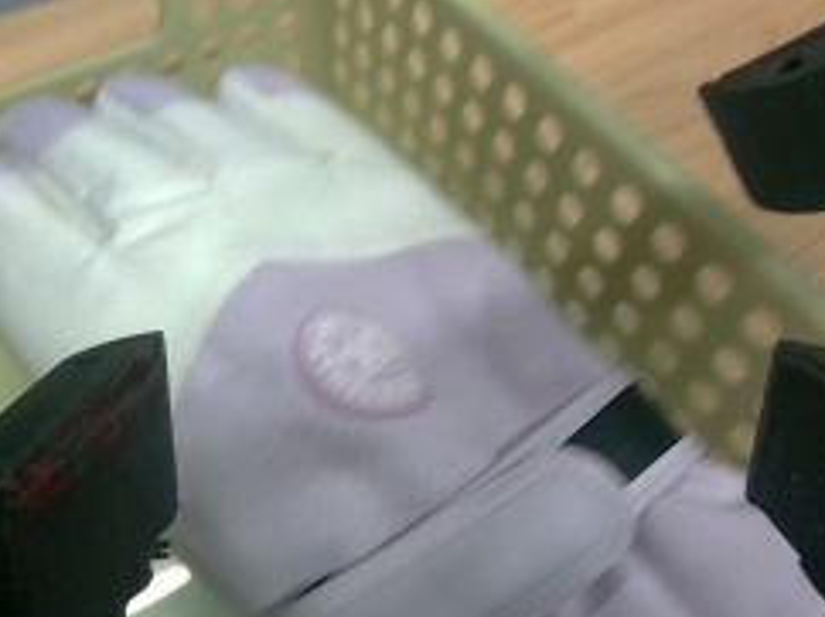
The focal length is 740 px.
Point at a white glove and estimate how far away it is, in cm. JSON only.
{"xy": [403, 523], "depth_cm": 14.0}
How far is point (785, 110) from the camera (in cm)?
9.3
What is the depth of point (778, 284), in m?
0.159
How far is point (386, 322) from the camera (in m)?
0.167
